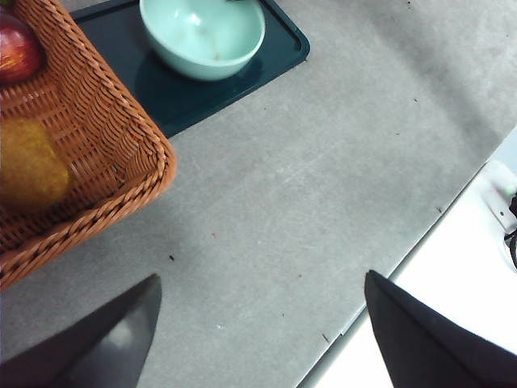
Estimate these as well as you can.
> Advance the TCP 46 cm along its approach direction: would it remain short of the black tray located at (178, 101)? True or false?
False.
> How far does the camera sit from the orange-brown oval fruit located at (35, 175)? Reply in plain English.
Maybe 25.9 cm.
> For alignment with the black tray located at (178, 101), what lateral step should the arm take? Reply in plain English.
About 9.0 cm left.
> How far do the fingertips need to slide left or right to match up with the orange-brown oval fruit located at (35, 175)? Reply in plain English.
Looks like 16.3 cm left.
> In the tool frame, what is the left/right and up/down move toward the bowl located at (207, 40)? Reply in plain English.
Move the gripper 6.7 cm left and 8.9 cm up.
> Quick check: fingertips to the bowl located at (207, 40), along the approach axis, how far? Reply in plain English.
Roughly 35.0 cm ahead of the tips.
